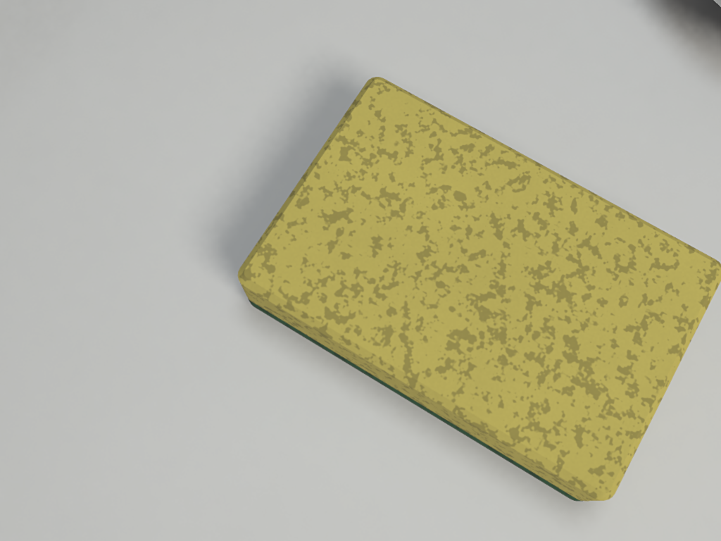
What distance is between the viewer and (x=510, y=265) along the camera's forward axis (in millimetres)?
218

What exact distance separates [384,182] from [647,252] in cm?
7.5

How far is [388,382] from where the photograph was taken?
22.4 centimetres

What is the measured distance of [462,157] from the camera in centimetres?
22.7

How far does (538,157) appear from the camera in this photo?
0.841 feet

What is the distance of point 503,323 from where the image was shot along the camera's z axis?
21.3cm

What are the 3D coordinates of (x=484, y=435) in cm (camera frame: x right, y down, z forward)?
(3.3, 4.4, 21.3)

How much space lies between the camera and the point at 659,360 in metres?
0.211

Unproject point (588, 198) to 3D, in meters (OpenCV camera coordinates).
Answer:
(0.064, -0.020, 0.223)

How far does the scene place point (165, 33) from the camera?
268mm

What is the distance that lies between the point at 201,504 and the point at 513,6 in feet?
0.621

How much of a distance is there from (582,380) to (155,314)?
0.410ft

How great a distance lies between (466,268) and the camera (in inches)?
8.55

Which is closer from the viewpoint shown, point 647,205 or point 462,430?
point 462,430

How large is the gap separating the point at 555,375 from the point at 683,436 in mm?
52

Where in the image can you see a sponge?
(483, 289)

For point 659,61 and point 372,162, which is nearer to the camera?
point 372,162

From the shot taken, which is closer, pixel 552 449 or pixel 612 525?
pixel 552 449
